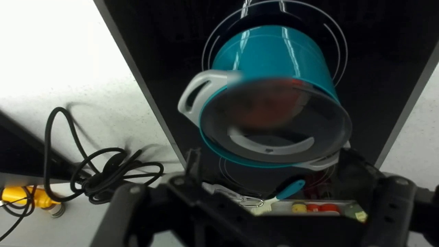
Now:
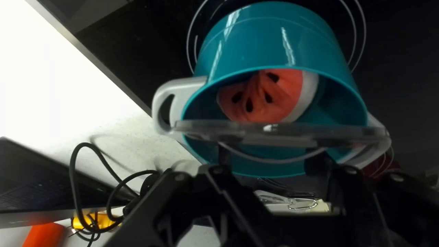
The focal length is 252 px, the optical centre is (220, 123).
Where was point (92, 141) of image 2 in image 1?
[68, 107]
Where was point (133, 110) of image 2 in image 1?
[128, 86]
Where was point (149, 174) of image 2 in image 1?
[116, 152]
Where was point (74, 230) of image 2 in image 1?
[1, 202]
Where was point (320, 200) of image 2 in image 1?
[268, 200]
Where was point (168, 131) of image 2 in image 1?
[190, 107]
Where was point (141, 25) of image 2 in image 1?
[173, 12]
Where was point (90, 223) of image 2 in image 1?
[24, 197]
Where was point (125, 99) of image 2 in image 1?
[125, 73]
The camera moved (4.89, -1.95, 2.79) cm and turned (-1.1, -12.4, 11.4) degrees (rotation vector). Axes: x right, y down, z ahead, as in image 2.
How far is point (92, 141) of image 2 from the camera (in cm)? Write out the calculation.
Same point in image 1: (68, 107)
Lens distortion: small
Without the rotation = (68, 107) rotated by (1.1, 12.4, -11.4) degrees = (134, 126)
Parallax in x = 134 - 92 = 42 px
Pixels from centre = 134 - 220 = -86 px
Depth = (focal length * move right - pixels from centre * move ahead) / parallax = (252 * 4.89 - (-86) * 2.79) / 42 = (1232.28 - (-239.94)) / 42 = 1472.22 / 42 = 35.1 cm
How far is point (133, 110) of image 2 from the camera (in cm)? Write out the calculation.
Same point in image 1: (128, 86)
Lens distortion: small
Without the rotation = (128, 86) rotated by (1.1, 12.4, -11.4) degrees = (180, 96)
Parallax in x = 180 - 133 = 47 px
Pixels from centre = 180 - 220 = -40 px
Depth = (focal length * move right - pixels from centre * move ahead) / parallax = (252 * 4.89 - (-40) * 2.79) / 47 = (1232.28 - (-111.6)) / 47 = 1343.88 / 47 = 28.6 cm
